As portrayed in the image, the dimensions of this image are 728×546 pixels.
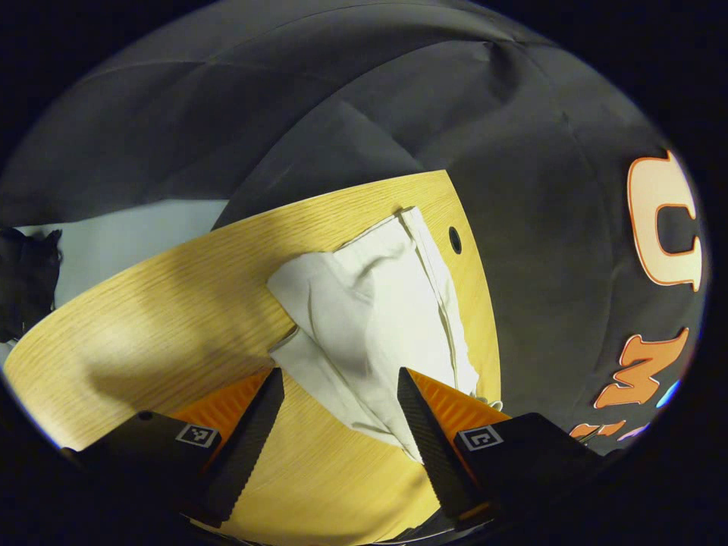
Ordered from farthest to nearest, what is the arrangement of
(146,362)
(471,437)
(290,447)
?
1. (290,447)
2. (146,362)
3. (471,437)

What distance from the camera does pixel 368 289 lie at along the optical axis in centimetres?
20.7

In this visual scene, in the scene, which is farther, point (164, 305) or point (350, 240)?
point (350, 240)

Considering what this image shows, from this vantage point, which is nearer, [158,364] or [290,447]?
[158,364]

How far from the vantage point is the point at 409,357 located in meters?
0.228

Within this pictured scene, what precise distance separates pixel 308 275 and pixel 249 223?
0.060m

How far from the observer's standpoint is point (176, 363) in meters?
0.099

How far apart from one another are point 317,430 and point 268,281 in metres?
0.143

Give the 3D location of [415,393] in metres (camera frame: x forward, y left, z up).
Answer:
(0.109, -0.028, -0.070)

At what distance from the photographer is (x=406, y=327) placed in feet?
0.764

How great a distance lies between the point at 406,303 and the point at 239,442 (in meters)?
0.202

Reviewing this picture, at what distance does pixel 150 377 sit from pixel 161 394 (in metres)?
0.014

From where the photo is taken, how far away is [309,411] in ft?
0.512

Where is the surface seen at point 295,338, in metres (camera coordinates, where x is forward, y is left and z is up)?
(0.157, 0.047, -0.052)

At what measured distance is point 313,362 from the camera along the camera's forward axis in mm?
163

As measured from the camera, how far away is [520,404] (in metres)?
0.497

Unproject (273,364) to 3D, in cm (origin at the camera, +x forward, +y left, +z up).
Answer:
(14.5, 6.0, -7.0)

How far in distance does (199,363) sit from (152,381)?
35 mm

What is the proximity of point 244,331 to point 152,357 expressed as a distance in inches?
2.52

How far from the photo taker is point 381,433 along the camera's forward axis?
0.183m

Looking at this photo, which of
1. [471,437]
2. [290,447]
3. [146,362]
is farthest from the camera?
[290,447]

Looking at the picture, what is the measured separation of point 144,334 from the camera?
0.089 m

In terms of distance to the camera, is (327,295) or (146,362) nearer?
(146,362)
